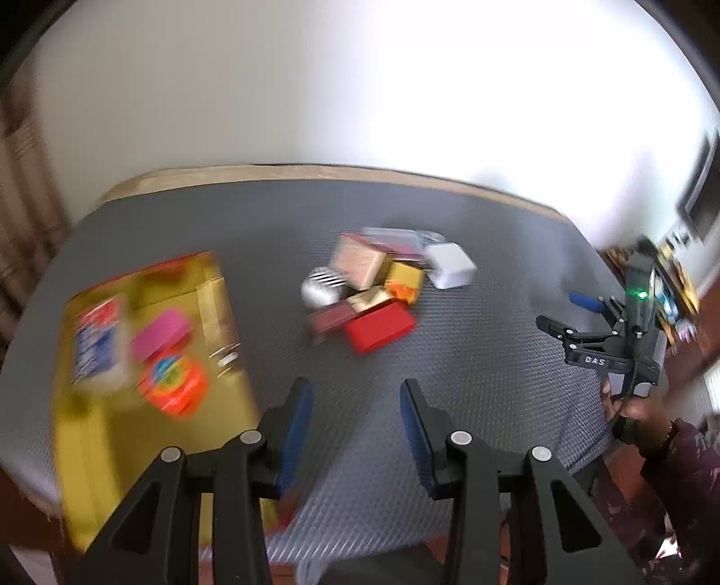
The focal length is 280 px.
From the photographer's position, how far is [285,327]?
0.286m

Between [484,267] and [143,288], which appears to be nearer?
[143,288]

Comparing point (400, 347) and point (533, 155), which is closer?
point (400, 347)

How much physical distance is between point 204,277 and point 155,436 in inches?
6.68

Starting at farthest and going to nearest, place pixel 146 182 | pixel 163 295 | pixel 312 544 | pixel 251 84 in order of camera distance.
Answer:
pixel 146 182 → pixel 251 84 → pixel 163 295 → pixel 312 544

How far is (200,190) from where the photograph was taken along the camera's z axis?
17.10 inches

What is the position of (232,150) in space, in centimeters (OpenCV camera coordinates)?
(-25.4, -32.7, 46.3)

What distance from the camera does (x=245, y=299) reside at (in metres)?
0.299

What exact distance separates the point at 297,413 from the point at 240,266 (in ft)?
0.932

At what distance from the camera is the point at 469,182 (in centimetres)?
59.8

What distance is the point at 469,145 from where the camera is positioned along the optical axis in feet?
1.700

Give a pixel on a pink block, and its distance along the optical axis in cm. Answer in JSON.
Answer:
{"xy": [162, 333], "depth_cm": 21.9}

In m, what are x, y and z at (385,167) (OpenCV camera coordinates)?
(0.068, -0.314, 0.557)

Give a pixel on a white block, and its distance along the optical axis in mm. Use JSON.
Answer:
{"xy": [450, 266], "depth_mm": 350}

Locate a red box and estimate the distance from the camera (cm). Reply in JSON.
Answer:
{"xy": [380, 324], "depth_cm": 28.6}

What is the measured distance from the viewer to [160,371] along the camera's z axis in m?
0.203

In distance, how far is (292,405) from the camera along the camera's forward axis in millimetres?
95

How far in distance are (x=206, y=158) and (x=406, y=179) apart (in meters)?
0.439

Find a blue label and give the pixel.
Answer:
[97, 349]

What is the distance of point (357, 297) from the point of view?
0.967 feet

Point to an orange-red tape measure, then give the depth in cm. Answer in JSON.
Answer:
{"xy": [173, 383], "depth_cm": 20.2}

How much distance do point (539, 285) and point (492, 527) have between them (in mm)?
506
